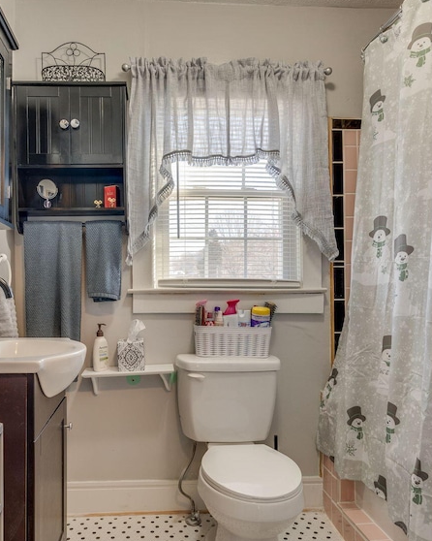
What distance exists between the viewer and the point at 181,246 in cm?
192

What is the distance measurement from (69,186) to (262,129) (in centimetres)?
100

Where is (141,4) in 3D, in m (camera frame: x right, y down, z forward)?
(-0.38, -1.34, 1.91)

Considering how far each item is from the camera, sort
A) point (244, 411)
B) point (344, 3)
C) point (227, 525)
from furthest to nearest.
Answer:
point (344, 3)
point (244, 411)
point (227, 525)

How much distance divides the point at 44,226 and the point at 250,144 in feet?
3.57

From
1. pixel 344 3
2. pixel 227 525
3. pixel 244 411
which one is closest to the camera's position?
pixel 227 525

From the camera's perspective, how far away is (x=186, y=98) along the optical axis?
1.85 m

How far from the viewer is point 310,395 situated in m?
1.97

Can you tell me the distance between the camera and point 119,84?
173cm

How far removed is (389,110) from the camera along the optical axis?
1643mm

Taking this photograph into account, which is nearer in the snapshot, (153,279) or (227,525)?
(227,525)

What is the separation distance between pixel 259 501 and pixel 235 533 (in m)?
0.17

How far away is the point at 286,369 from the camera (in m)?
1.96

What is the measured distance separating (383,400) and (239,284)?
2.67 feet

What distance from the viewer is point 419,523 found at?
3.93 ft

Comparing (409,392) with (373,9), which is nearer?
(409,392)

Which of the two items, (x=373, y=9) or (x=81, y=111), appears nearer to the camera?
(x=81, y=111)

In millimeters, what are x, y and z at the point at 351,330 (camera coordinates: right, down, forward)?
(618, 282, 1772)

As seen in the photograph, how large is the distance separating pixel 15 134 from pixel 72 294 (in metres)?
0.80

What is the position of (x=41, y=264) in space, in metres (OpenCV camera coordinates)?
(-0.85, -0.03, 1.71)

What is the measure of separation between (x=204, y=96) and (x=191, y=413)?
5.02 ft

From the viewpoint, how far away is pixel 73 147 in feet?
5.61

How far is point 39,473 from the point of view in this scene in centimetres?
95
